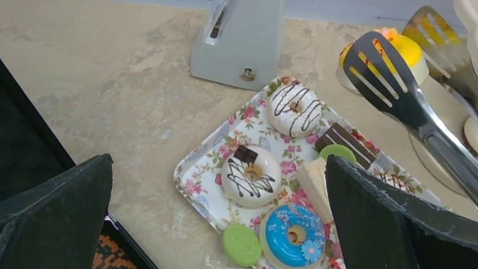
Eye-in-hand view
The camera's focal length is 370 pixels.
If only the gripper can be moved, which way, right or left, should it go in the camera image to line up with the blue donut? -> Right.
Is the blue donut inside a full-height crop that spans from the image's right edge to the gripper? -> Yes.
